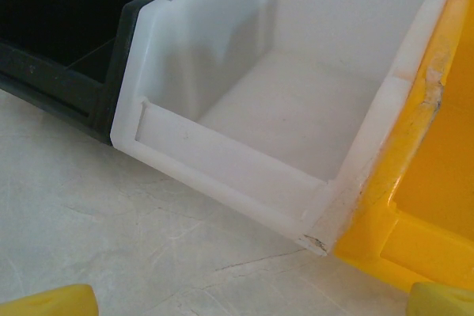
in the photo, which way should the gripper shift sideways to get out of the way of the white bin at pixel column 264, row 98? left
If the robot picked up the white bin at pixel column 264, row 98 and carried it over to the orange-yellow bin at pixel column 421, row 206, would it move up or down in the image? down
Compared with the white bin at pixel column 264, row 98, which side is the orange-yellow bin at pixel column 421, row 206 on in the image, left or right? right
